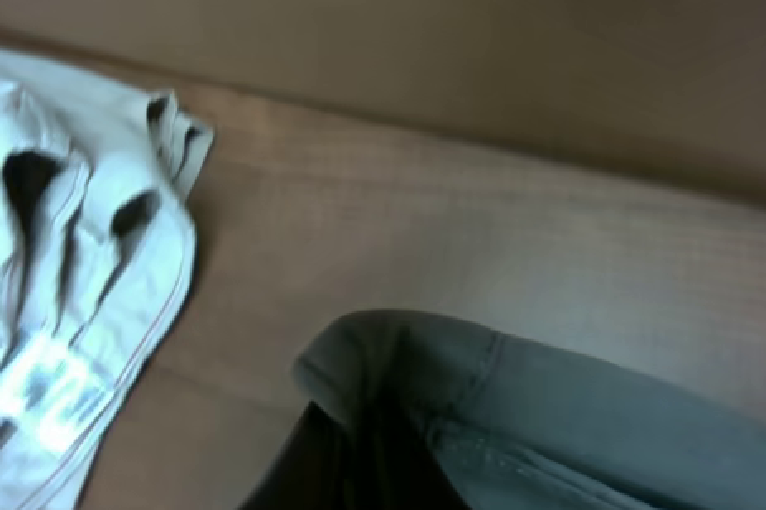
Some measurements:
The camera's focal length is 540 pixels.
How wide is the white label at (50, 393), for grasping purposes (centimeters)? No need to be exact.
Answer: Just about 5 centimeters.
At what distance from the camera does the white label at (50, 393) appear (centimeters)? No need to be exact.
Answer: About 26 centimeters from the camera.
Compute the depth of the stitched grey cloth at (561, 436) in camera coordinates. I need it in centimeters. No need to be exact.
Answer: Estimated at 24 centimeters.
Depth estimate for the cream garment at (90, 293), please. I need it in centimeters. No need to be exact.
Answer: I'd say 28 centimeters.
